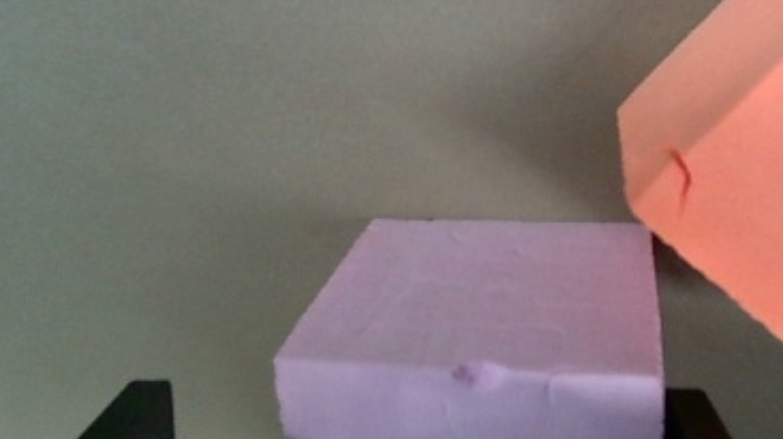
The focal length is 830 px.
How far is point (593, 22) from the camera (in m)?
0.17
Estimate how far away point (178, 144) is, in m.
0.19
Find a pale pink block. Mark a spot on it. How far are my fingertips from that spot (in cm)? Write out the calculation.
Where the fingertips would meet: pixel (418, 430), depth ≈ 16.4 cm
Pale pink block: pixel (476, 437), depth ≈ 12.9 cm
Ahead = object depth - fingertip depth = 12.9 - 16.4 = -3.5 cm
Right of the fingertips ≈ 1.1 cm
Down from the fingertips ≈ -1.2 cm
Distance = sqrt(ahead^2 + right^2 + down^2) = sqrt((-3.5)^2 + 1.1^2 + (-1.2)^2) = 3.9 cm
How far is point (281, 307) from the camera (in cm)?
19.8
